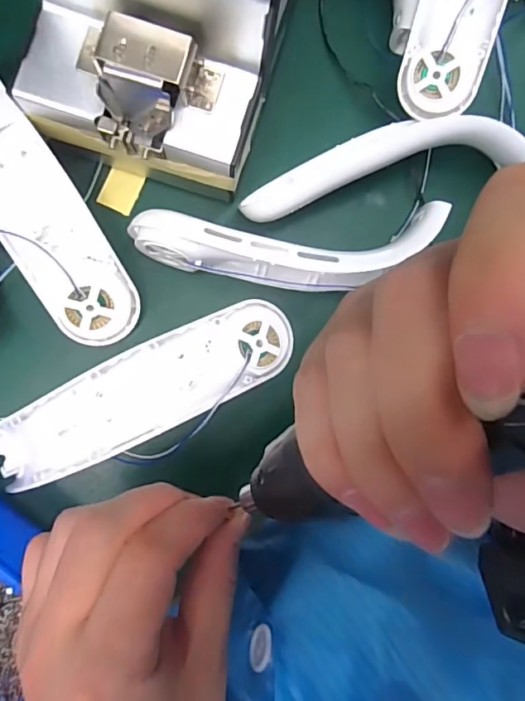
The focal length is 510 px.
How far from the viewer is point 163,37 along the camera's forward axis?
23.9 cm

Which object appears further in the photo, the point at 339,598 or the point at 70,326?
the point at 70,326

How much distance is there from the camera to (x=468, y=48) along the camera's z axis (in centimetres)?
30.5

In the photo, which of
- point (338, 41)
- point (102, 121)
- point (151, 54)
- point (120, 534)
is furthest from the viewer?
point (338, 41)

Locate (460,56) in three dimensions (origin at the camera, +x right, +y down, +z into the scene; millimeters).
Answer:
(126, -186, 300)

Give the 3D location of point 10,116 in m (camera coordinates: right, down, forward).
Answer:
(-0.154, -0.144, 0.299)

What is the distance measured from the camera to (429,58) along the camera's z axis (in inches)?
11.95

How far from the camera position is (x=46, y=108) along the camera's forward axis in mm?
265

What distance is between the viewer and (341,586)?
0.280m

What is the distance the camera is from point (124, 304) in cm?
31.7

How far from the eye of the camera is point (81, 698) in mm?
174

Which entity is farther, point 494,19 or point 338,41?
point 338,41

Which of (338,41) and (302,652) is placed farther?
(338,41)

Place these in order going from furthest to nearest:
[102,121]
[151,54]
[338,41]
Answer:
[338,41]
[102,121]
[151,54]

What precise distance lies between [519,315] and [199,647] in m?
0.178

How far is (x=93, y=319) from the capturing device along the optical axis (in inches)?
12.37

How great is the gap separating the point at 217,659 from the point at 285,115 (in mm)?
343

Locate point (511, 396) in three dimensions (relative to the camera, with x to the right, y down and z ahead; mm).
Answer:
(43, 8, 89)

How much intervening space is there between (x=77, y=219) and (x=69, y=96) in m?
0.080

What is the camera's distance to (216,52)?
260 mm

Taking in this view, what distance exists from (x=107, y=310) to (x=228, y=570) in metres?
0.172

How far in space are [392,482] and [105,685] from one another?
12.5 cm

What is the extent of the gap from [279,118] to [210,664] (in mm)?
343
